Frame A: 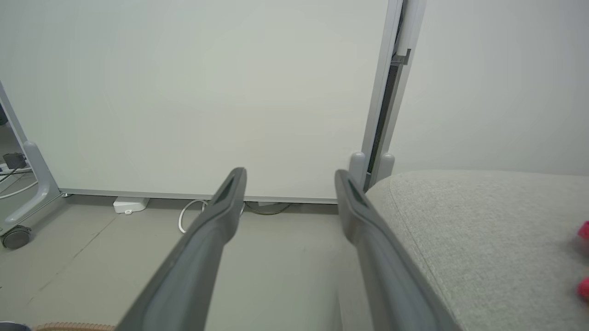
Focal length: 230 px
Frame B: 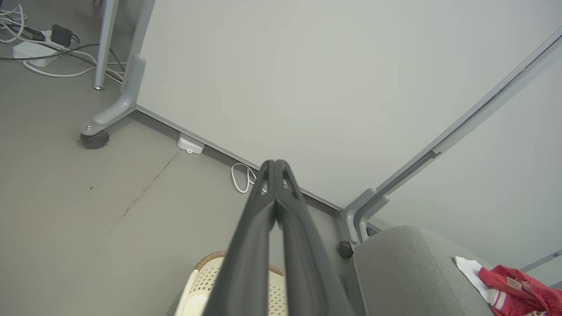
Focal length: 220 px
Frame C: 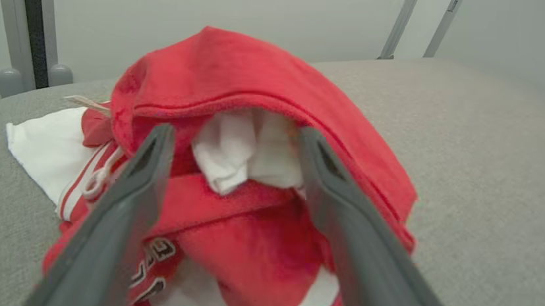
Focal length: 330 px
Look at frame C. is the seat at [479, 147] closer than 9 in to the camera no
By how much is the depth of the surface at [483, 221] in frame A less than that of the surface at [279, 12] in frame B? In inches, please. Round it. 14 in
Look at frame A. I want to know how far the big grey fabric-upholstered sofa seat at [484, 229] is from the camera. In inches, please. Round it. 8 in
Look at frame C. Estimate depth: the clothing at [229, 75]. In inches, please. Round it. 5 in
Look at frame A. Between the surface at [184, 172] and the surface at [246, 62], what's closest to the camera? the surface at [246, 62]
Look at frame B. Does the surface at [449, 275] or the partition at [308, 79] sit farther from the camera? the partition at [308, 79]
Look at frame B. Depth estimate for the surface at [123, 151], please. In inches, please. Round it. 26 in
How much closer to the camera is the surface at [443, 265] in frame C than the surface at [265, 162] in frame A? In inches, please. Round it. 17 in
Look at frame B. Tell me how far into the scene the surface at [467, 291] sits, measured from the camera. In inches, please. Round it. 18 in
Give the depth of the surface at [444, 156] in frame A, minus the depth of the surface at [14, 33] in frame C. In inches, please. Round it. 6 in
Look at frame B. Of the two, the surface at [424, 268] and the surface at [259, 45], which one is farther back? the surface at [259, 45]
